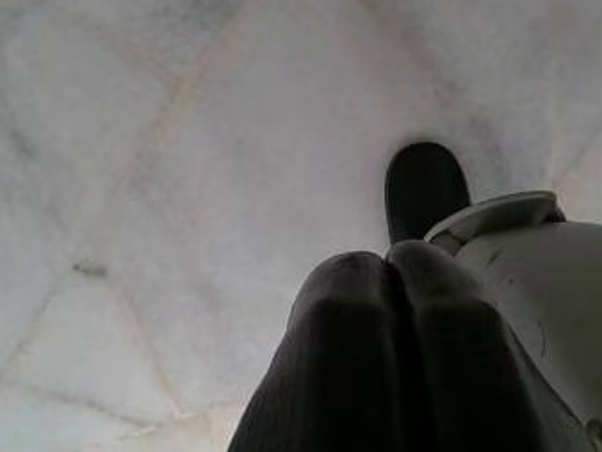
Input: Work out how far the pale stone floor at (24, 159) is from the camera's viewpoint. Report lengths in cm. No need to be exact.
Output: approximately 67 cm
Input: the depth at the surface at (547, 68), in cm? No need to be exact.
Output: approximately 61 cm
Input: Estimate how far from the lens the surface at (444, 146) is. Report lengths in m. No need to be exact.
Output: approximately 0.63 m
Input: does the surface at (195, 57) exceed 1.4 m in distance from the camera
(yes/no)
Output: no
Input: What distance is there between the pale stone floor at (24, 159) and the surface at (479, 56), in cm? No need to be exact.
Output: approximately 42 cm
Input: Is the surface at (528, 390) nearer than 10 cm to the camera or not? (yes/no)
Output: yes
